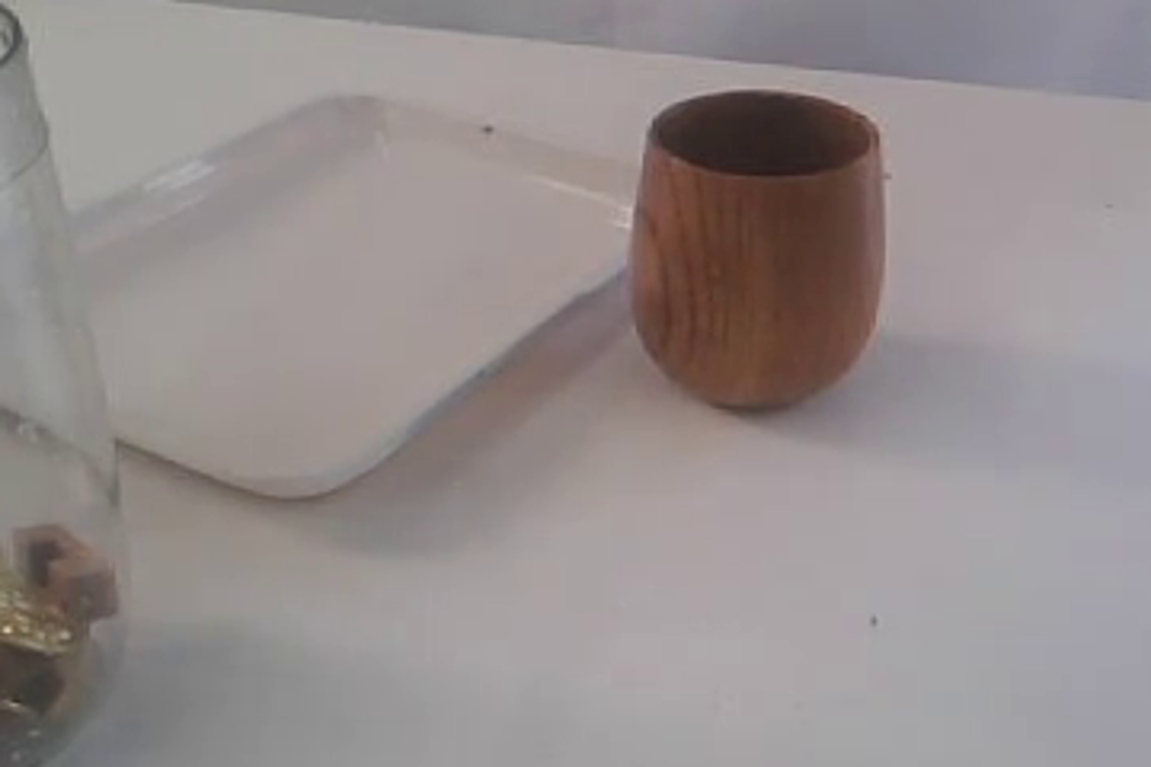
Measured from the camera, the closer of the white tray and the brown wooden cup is the brown wooden cup.
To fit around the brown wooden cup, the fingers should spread 7 centimeters.
